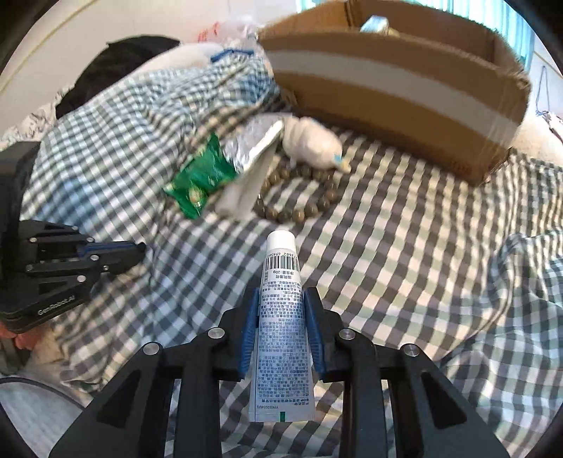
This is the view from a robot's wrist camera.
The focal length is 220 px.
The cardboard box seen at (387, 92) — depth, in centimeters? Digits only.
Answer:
14.4
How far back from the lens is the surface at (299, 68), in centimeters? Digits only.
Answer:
17.6
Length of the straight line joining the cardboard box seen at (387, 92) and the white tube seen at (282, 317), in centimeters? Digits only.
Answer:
19.9
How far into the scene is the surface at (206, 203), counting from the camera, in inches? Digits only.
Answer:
8.3
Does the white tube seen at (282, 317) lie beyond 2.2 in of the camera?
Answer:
Yep.
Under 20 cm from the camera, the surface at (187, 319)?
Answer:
Yep.
